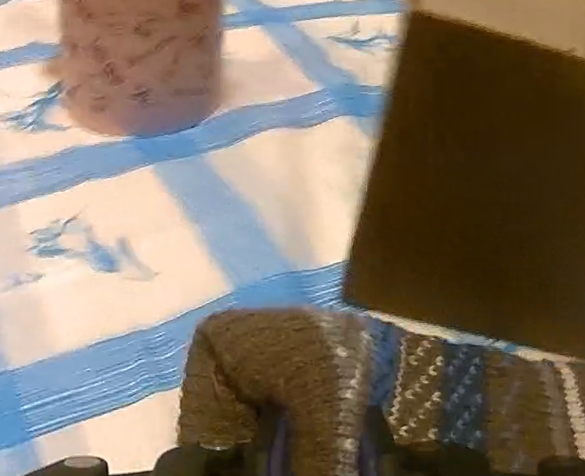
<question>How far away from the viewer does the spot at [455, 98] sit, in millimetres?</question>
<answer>About 168 millimetres</answer>
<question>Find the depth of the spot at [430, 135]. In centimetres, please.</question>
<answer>About 17.7 centimetres</answer>
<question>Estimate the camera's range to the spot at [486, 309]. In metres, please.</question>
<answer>About 0.218 metres</answer>
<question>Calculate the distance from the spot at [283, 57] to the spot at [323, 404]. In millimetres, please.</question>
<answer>About 289 millimetres</answer>
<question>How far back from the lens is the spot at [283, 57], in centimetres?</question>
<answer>About 37.1 centimetres</answer>
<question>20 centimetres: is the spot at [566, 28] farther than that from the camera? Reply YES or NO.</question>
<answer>YES</answer>
